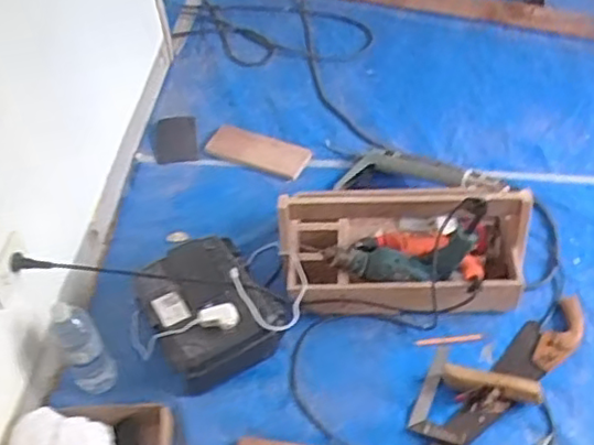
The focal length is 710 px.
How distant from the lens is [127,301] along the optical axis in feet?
4.642

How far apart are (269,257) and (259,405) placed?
0.353 meters

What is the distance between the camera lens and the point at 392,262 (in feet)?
4.609

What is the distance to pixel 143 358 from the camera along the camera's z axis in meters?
1.394

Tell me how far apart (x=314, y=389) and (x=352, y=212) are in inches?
14.17

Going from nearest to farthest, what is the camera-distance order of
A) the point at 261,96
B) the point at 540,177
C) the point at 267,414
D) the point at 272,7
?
the point at 267,414 → the point at 540,177 → the point at 261,96 → the point at 272,7

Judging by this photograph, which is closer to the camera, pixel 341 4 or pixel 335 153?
pixel 335 153

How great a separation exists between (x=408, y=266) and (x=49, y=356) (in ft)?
2.405

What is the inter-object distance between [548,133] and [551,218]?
0.306m

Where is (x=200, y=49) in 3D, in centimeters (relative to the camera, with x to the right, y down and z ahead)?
(-27.4, -49.0, 199.9)

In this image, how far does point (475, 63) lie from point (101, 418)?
1.317m

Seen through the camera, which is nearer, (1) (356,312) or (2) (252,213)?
(1) (356,312)

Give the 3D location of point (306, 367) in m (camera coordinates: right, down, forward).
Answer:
(0.019, 0.285, 1.389)

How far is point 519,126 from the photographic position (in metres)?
1.788

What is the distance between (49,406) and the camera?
126.1cm

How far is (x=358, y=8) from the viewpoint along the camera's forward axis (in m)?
2.149

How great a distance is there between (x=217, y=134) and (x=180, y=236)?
0.340 metres

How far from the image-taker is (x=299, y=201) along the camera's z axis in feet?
4.730

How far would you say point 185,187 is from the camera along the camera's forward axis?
5.738 feet

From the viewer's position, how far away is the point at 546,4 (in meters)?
2.080

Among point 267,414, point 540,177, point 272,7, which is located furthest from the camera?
point 272,7

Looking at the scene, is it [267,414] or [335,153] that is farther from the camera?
[335,153]

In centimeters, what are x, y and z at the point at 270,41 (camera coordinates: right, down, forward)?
(-7.7, -52.8, 205.8)
